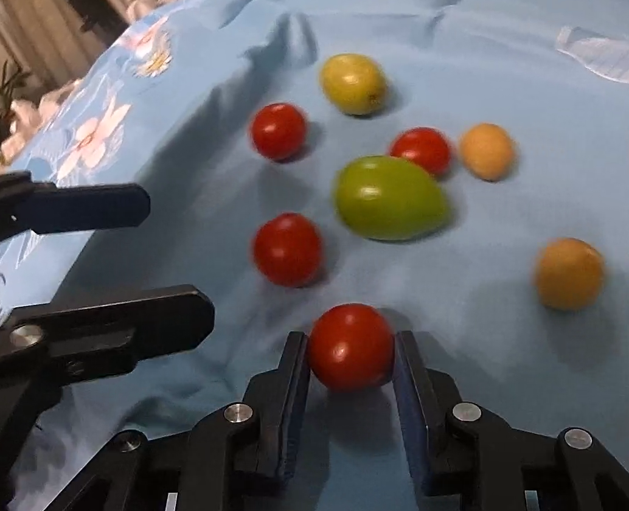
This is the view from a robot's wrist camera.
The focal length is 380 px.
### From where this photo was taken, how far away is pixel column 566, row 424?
Approximately 0.092 metres.

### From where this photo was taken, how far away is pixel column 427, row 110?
Approximately 0.193 metres.

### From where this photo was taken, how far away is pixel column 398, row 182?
Approximately 0.136 metres.

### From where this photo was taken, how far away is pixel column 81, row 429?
Approximately 0.108 metres.

